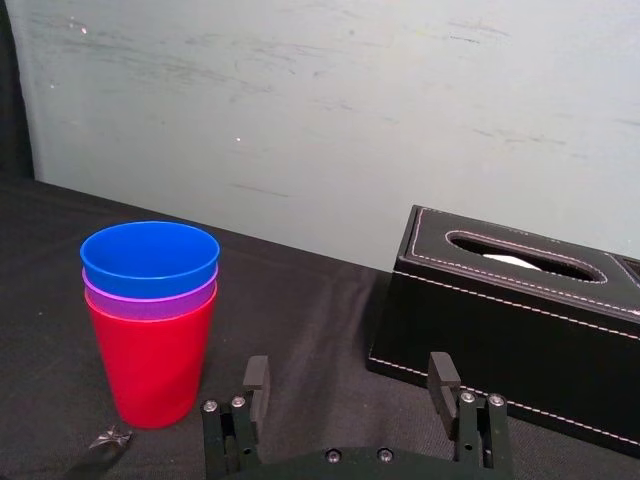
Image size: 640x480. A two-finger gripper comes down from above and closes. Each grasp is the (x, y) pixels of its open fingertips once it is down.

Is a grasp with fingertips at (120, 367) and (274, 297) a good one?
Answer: No

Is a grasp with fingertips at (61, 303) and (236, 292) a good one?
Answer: Yes

